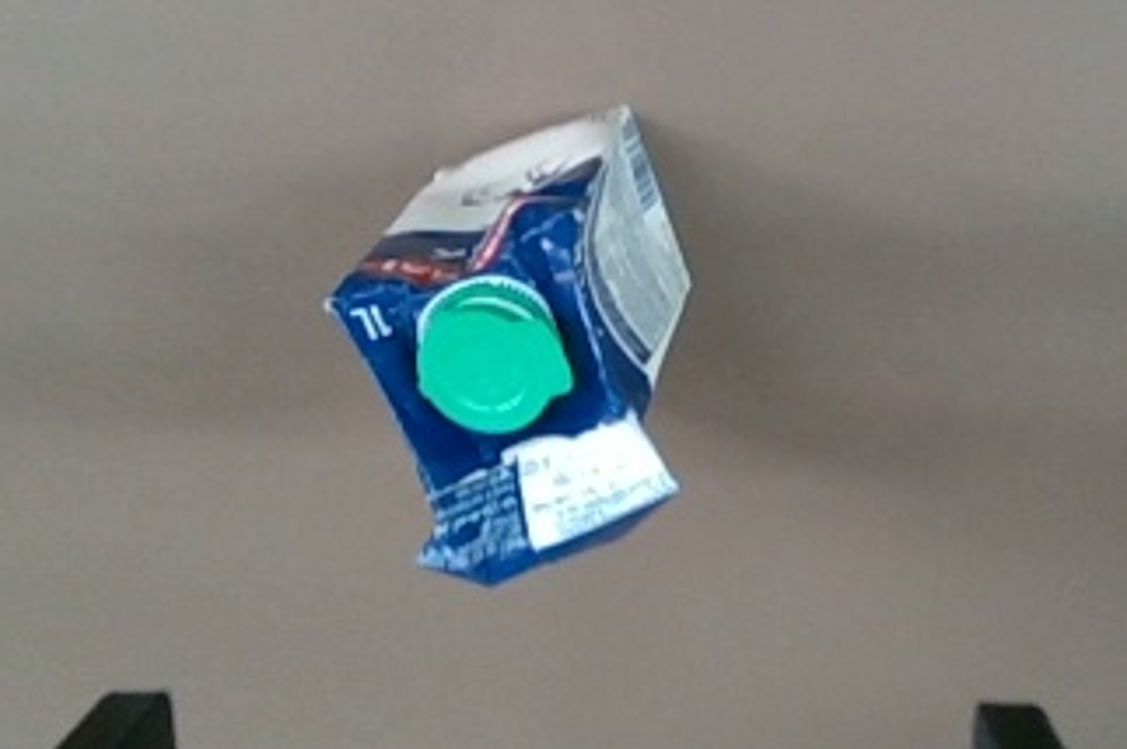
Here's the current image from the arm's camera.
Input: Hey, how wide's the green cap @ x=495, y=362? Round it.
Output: 3 centimeters
